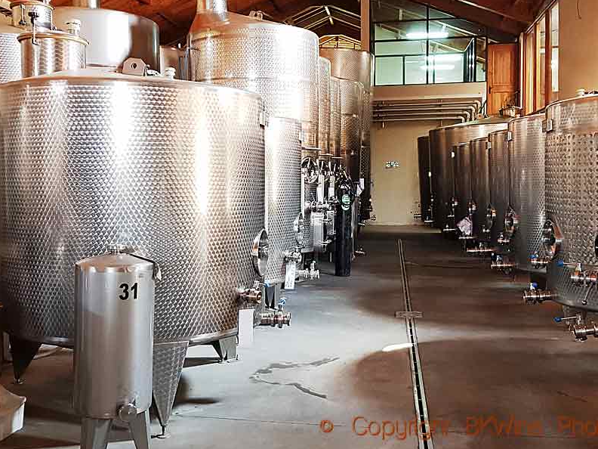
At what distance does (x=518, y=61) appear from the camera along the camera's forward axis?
16.1 metres

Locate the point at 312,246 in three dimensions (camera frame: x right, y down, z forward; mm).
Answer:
(132, 204, 6723)

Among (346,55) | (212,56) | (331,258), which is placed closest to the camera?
(212,56)

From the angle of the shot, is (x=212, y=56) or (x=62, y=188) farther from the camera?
(x=212, y=56)

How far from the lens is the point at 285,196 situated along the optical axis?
576 centimetres

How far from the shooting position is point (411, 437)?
3.13 meters

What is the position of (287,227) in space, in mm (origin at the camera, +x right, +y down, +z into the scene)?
(-96, 22, 5824)

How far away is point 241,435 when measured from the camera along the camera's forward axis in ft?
10.3

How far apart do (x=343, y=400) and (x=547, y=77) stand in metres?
10.5

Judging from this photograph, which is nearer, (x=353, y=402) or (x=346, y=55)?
(x=353, y=402)

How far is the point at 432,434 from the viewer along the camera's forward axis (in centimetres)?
317

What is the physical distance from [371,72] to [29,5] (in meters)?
9.66

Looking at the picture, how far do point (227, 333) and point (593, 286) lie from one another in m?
2.09

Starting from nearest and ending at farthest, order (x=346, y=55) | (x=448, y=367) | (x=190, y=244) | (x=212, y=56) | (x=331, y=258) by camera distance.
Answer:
1. (x=190, y=244)
2. (x=448, y=367)
3. (x=212, y=56)
4. (x=331, y=258)
5. (x=346, y=55)

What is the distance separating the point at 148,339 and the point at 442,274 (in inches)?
248

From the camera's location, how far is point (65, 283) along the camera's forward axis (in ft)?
10.4

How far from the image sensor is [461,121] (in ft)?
60.7

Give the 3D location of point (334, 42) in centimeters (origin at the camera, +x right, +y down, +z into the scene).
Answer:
(124, -642, 2510)

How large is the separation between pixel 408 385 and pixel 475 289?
376cm

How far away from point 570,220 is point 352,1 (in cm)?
1701

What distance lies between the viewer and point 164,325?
3.21m

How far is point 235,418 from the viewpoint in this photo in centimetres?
338

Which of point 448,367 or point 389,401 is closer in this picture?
point 389,401
